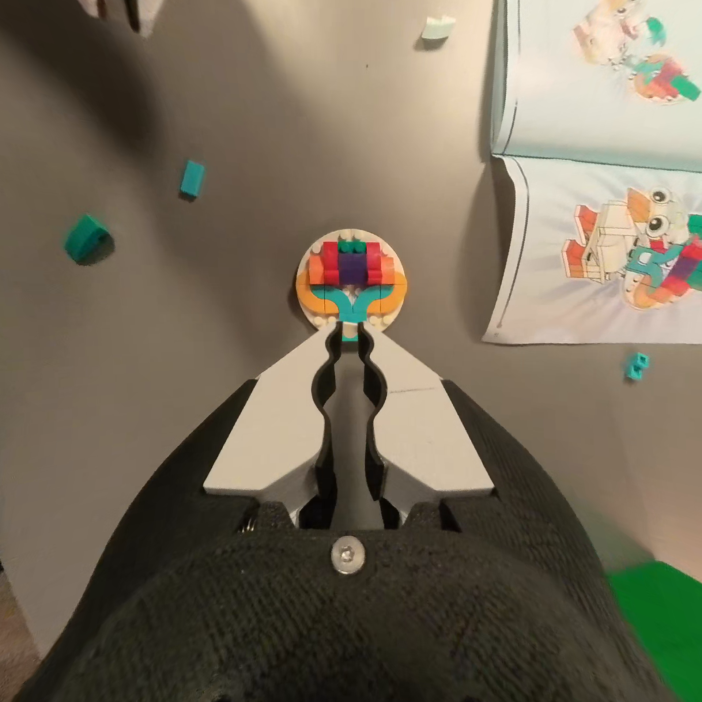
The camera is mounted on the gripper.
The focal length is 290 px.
From where this photo was taken, how far away is the spot at pixel (0, 317) in m?
0.157
What distance is there between the spot at pixel (0, 317) and the spot at pixel (636, 202) in m?
0.348
camera to the spot at pixel (563, 62) distance pls
Give it in m.
0.168
Tell me how far into the scene the spot at pixel (636, 202) sits, measured from the camera. Give it in m.
0.160
camera to the spot at pixel (445, 303) distance pls
Give it in m.
0.181
how far away is the spot at pixel (54, 415) from the camera in this shot
Give it in m.
0.164
Measure how far the spot at pixel (105, 325) and the spot at pixel (563, 62) are from each other. Give it in m.
0.298
In this picture, how far from the camera is the spot at pixel (105, 325) in m?
0.163
